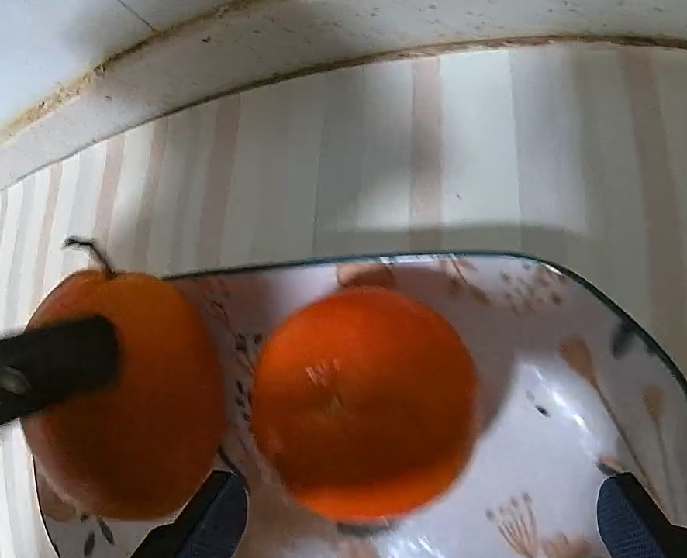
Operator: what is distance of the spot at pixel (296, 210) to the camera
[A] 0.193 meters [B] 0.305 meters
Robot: [A]
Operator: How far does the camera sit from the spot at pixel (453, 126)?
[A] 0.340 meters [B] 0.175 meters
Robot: [B]
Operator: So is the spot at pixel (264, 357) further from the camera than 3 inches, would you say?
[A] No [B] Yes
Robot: [B]
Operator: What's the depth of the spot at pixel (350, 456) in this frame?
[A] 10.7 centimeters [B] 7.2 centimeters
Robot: [A]
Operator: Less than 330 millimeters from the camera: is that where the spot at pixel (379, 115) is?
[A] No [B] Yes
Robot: [B]
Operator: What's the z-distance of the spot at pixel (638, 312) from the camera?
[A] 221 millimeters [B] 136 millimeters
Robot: [B]
